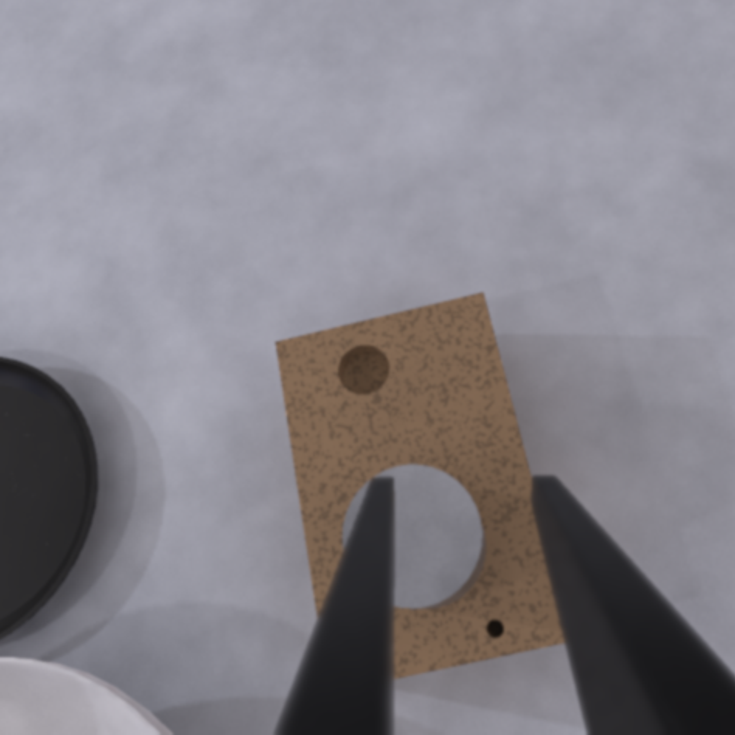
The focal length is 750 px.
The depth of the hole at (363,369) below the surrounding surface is 1.2 cm.
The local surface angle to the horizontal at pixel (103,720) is 41°.
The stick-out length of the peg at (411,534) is 4.6 cm.
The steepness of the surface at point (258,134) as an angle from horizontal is 0°.
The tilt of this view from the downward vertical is 21°.
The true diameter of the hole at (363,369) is 2.2 cm.
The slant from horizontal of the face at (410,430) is 0°.
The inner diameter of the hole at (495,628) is 0.7 cm.
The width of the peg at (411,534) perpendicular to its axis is 4.6 cm.
